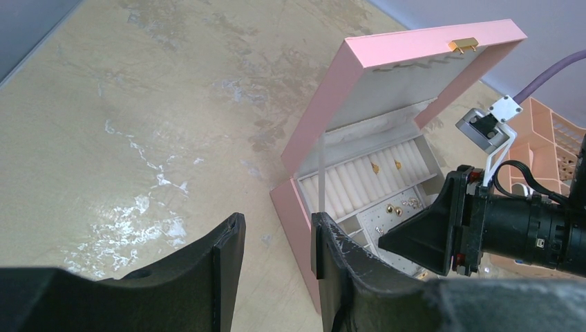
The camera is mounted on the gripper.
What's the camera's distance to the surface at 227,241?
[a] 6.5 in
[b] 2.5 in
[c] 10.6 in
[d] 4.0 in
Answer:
d
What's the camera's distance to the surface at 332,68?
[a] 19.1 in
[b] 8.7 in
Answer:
b
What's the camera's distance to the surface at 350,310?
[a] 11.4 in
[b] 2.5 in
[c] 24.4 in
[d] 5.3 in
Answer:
b
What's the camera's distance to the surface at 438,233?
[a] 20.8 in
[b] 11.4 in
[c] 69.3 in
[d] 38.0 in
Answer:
b
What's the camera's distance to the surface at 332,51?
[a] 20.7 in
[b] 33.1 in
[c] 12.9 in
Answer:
a
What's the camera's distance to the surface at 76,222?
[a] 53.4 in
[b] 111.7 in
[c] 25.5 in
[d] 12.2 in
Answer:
d
